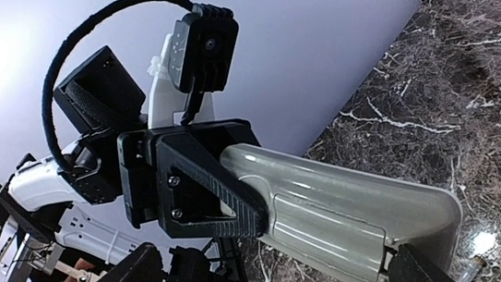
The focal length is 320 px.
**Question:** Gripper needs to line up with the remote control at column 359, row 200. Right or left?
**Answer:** Right.

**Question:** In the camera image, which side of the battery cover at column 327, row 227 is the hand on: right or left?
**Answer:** Left.

